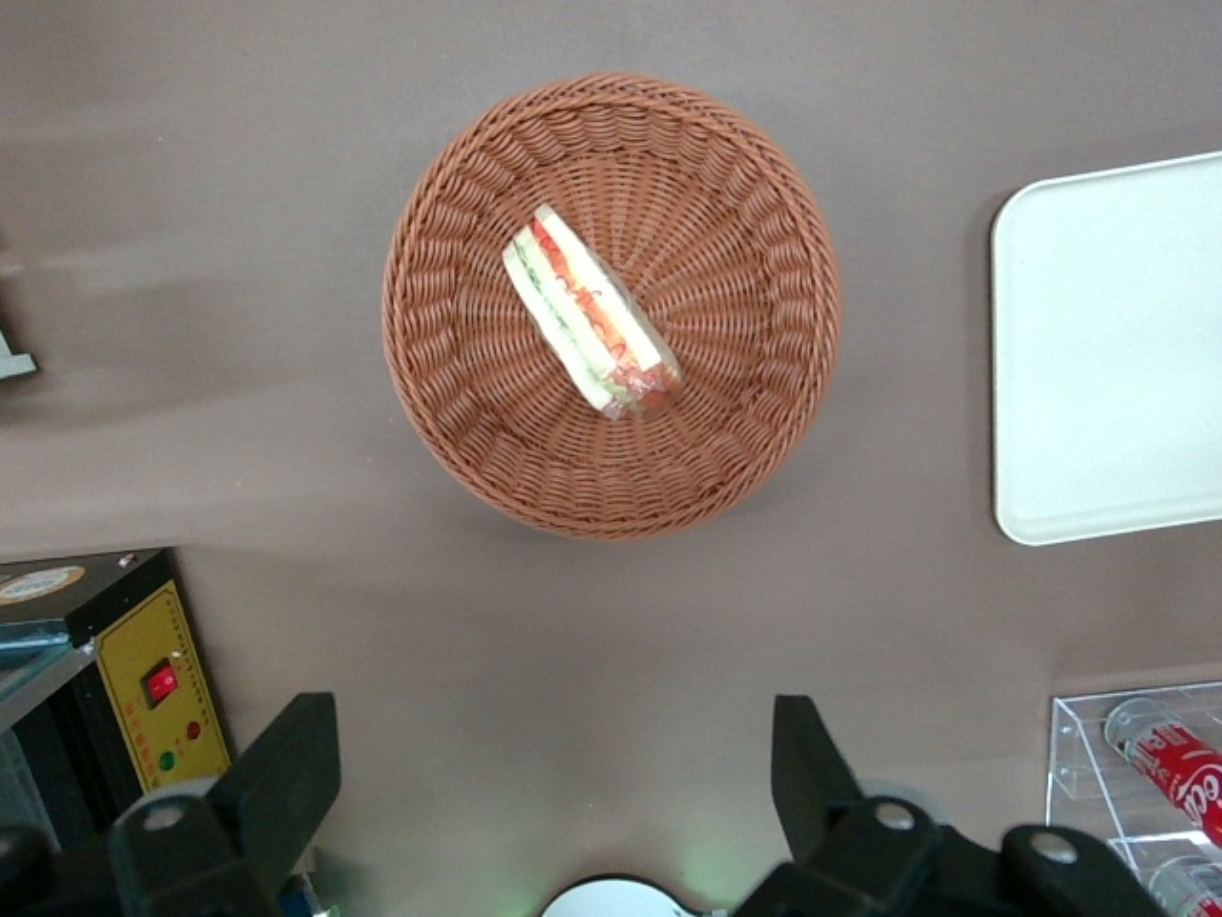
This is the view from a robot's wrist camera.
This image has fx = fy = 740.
What's the minimum gripper opening that fits around the basket near column 440, row 383? Reply in plain English.
Answer: Best guess: 28.9 cm.
Width of the sandwich near column 590, row 318 please. Reply in plain English.
Answer: I'd put it at 5.2 cm.
